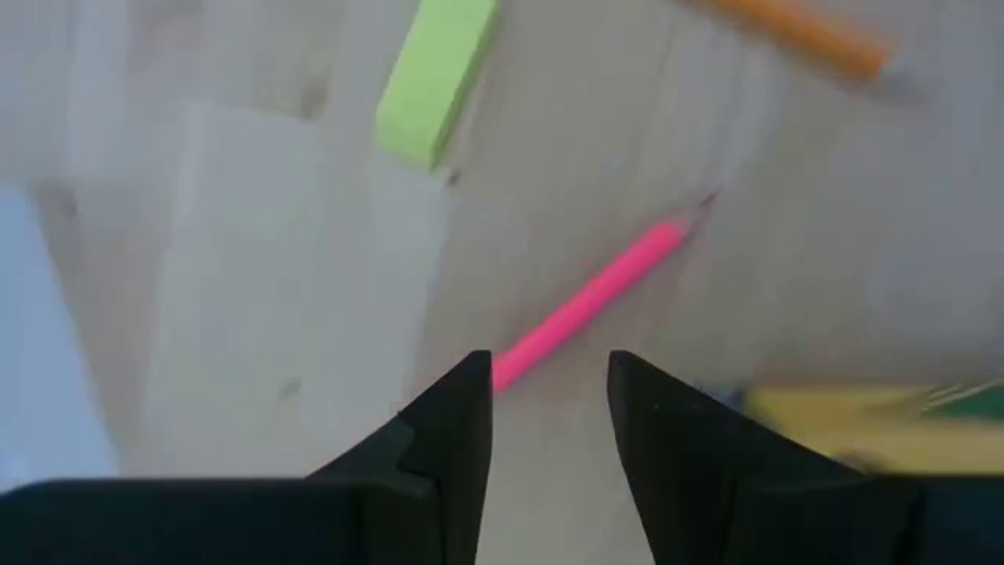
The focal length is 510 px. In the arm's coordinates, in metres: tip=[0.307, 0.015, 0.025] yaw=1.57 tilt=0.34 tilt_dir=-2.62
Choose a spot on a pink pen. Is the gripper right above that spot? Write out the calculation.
Pink pen: at (604, 291)
Spot straight below the gripper: (563, 348)
Error right in the image ≈ 0.011 m
Error up in the image ≈ 0.016 m
Image right, in the arm's axes = (cos(yaw), sin(yaw)) = (cos(1.57), sin(1.57)) = (0.001, 1.000)
Image up, in the arm's axes = (-sin(yaw), cos(yaw)) = (-1.000, 0.001)
Move = error right × image right + error up × image up = 0.011 × (0.001, 1.000) + 0.016 × (-1.000, 0.001) = (-0.016, 0.011) m
New position = tip + move = (0.307, 0.015) + (-0.016, 0.011) = (0.291, 0.026) m
Length of the move = √((-0.016)² + 0.011²) = 0.019 m
Lined up (within 0.02 m)? 0.019 < 0.02, so yes
